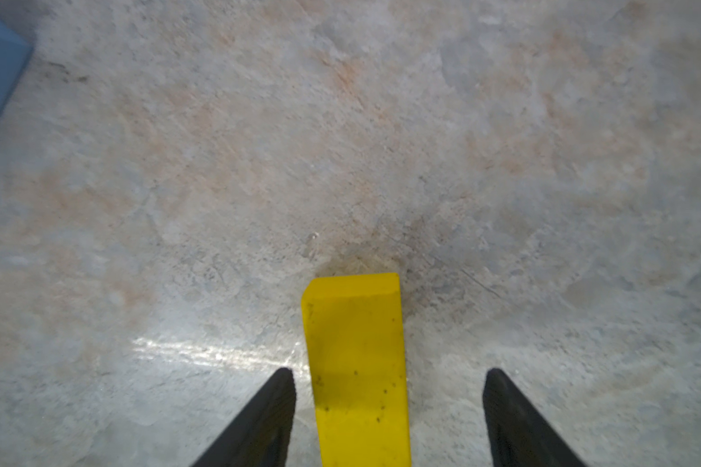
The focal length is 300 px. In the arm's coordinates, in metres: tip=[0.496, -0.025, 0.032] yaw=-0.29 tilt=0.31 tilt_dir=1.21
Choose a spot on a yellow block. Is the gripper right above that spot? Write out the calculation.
Yellow block: pixel (352, 307)
Spot straight below the gripper: (394, 380)
Error right in the picture ≈ -0.013 m
Error up in the picture ≈ 0.024 m
Picture right, in the arm's axes = (cos(yaw), sin(yaw)) = (cos(-0.29), sin(-0.29)) = (0.958, -0.286)
Picture up, in the arm's axes = (-sin(yaw), cos(yaw)) = (0.286, 0.958)
Move = error right × picture right + error up × picture up = -0.013 × (0.958, -0.286) + 0.024 × (0.286, 0.958) = (-0.006, 0.027) m
Goal = tip + move = (0.496, -0.025) + (-0.006, 0.027) = (0.490, 0.002) m
Distance to move = √((-0.006)² + 0.027²) = 0.028 m
Lined up (within 0.02 m)? 0.028 ≥ 0.02, so no
